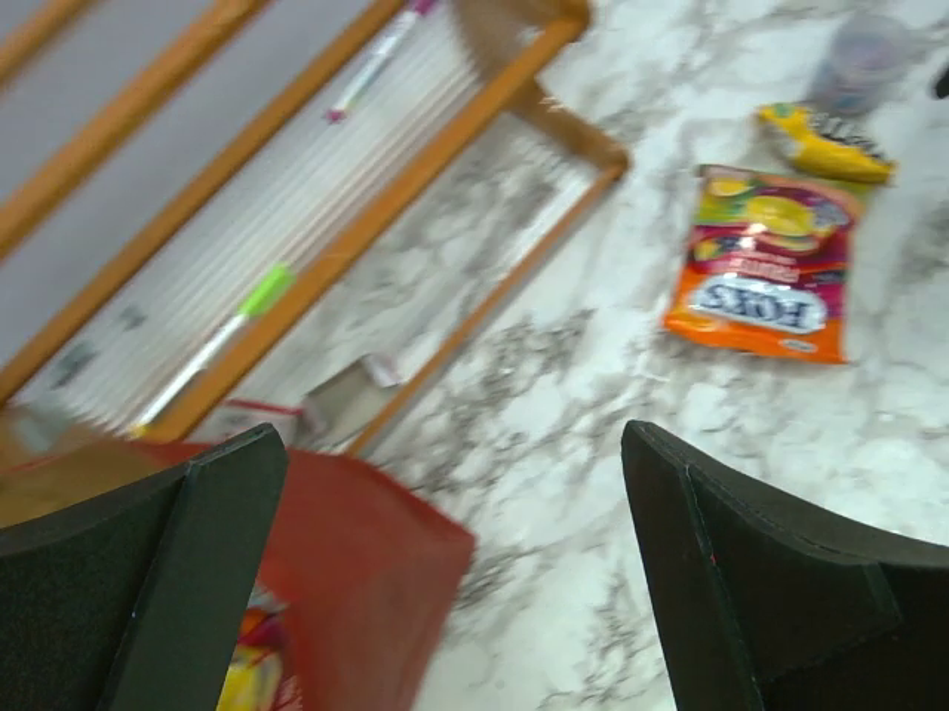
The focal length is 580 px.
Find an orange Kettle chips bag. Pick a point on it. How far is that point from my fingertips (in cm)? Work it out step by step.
Where the fingertips would meet: at (451, 435), depth ≈ 14.9 cm
Orange Kettle chips bag: at (759, 289), depth ≈ 44.3 cm
Ahead = object depth − fingertip depth = 44.3 − 14.9 = 29.4 cm
Right of the fingertips ≈ 22.1 cm
Down from the fingertips ≈ -7.5 cm
Total distance = √(ahead² + right² + down²) = √(29.4² + 22.1² + (-7.5)²) = 37.5 cm
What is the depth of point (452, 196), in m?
0.553
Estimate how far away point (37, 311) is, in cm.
40.5
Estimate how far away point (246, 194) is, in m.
0.406
